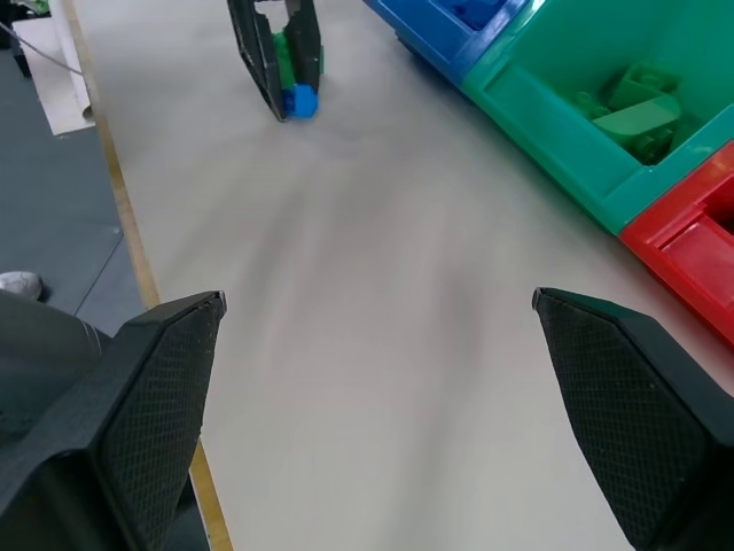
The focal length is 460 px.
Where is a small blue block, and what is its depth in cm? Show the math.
Position in the image: (299, 100)
Opposite edges: (283, 101), (318, 101)
Size in pixels = 318 - 283 = 35 px
Real size ≈ 1.9 cm
Depth = focal length · real size / size in pixels = 460 · 1.9 / 35 = 25.0 cm
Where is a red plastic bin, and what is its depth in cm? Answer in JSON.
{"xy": [681, 235], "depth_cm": 18.7}
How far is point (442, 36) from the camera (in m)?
0.25
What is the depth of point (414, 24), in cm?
26.6
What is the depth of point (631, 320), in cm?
7.5
